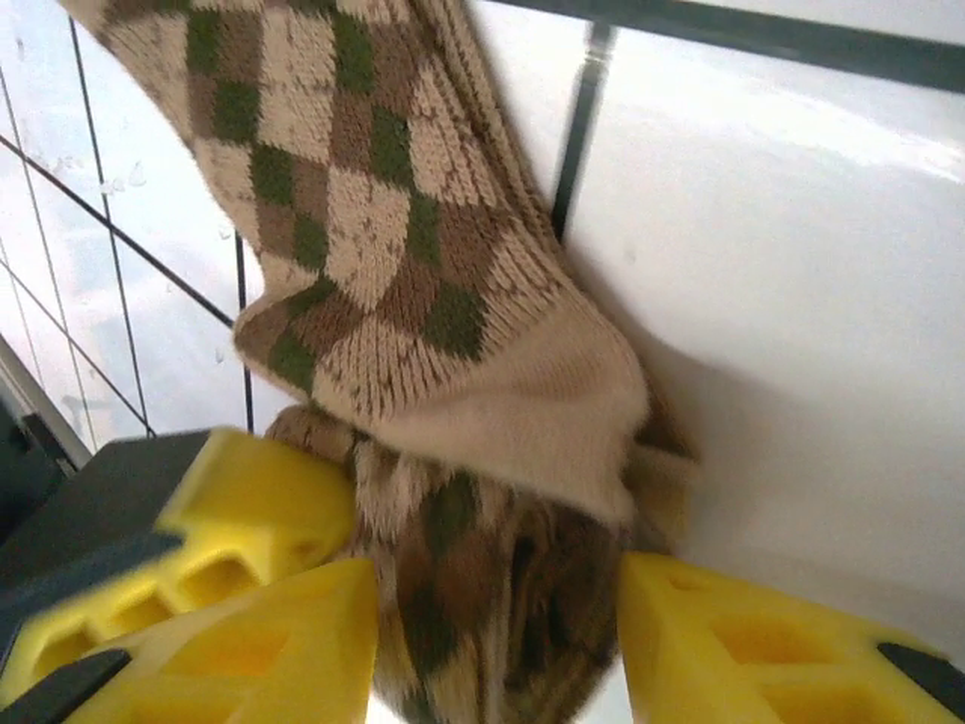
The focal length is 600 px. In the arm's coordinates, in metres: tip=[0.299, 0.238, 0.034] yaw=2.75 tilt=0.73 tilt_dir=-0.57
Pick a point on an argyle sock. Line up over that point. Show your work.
Argyle sock: pixel (379, 227)
Spot straight below the gripper: (495, 588)
Gap right in the image ≈ -0.040 m
Gap up in the image ≈ 0.052 m
Image right, in the arm's axes = (cos(yaw), sin(yaw)) = (cos(2.75), sin(2.75)) = (-0.924, 0.382)
Image up, in the arm's axes = (-sin(yaw), cos(yaw)) = (-0.382, -0.924)
Move = gap right * image right + gap up * image up = -0.040 * (-0.924, 0.382) + 0.052 * (-0.382, -0.924) = (0.017, -0.063) m
Target = tip + move = (0.299, 0.238) + (0.017, -0.063) = (0.316, 0.175) m
Distance to move = sqrt(0.017^2 + (-0.063)^2) = 0.065 m
Lined up before the move (within 0.02 m)? 0.065 >= 0.02, so no
